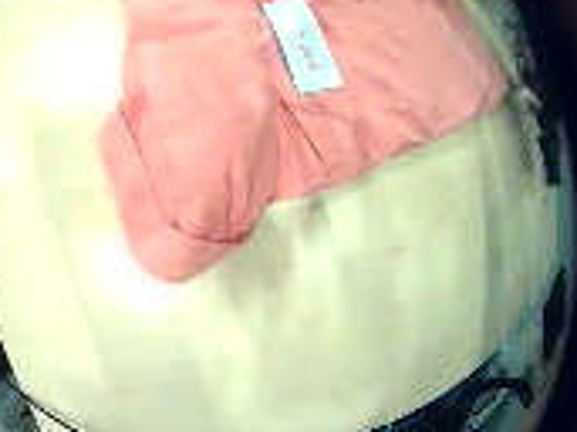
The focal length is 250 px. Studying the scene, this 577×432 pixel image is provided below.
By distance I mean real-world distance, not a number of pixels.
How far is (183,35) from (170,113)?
74 millimetres

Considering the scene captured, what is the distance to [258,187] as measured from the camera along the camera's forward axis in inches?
7.02

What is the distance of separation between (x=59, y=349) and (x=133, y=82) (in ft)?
1.012

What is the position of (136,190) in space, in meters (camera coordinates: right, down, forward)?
(-0.105, -0.021, 0.161)

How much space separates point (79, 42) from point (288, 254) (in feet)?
1.009

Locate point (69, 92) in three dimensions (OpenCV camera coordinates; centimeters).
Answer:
(-19.9, -14.0, 17.7)

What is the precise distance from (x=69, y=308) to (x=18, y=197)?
0.484ft

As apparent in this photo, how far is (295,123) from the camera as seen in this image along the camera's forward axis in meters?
0.212

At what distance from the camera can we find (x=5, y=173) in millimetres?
155

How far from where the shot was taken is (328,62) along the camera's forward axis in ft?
0.688

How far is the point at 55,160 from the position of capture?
0.176 m

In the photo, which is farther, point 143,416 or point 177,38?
point 143,416

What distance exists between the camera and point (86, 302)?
192 millimetres

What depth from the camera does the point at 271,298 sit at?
0.241 meters

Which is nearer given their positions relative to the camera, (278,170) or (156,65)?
(156,65)

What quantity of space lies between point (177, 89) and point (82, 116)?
0.430 feet

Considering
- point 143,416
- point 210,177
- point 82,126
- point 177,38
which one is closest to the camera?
point 210,177

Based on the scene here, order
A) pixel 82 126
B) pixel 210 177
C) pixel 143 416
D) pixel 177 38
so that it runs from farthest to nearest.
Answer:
pixel 143 416 > pixel 82 126 > pixel 177 38 > pixel 210 177

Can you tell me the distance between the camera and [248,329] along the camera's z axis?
0.781 ft

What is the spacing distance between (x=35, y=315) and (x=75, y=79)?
0.288 metres

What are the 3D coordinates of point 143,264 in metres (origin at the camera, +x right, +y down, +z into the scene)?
(-0.087, 0.032, 0.140)

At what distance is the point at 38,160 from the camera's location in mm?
170

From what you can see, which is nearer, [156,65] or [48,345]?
[156,65]
